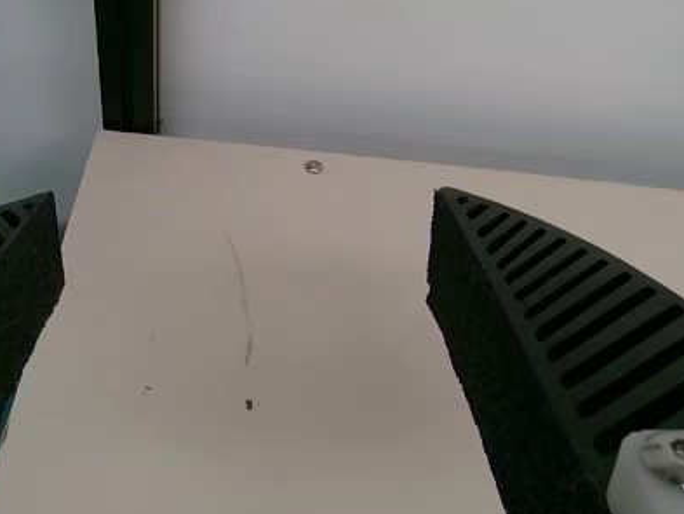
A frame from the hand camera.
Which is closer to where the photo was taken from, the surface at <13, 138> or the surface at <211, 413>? The surface at <211, 413>.
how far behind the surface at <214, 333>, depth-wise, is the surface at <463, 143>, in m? ~0.186m.
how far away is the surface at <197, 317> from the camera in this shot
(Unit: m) ~0.436m.
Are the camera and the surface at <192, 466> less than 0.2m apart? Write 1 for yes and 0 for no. 0
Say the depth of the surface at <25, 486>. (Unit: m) ~0.350m.
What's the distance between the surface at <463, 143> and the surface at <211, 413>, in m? ~0.346m.
